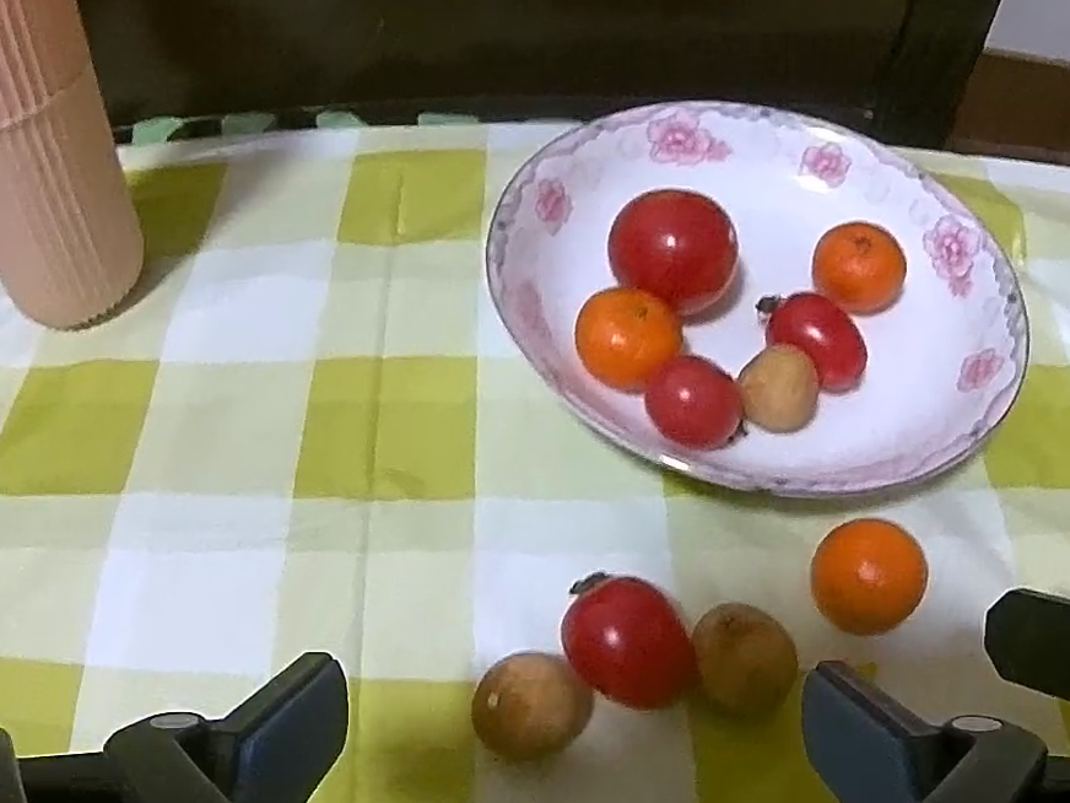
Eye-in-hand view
Side to side, the width of the red tomato at (675, 246) is about 4.2 centimetres.
The distance of the white floral plate at (947, 351) from the red tomato at (675, 246) is about 10.4 centimetres.
